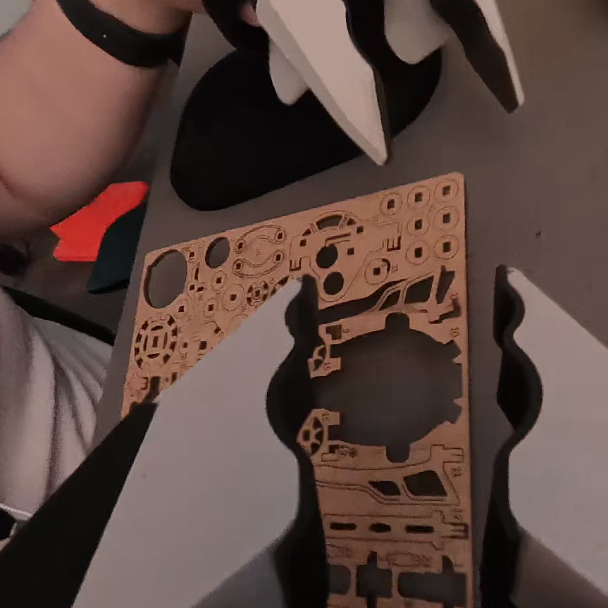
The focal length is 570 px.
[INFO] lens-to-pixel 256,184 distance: 0.338 m
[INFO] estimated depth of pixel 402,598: 0.183 m
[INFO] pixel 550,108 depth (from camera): 0.244 m
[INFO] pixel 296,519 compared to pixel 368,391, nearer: pixel 296,519
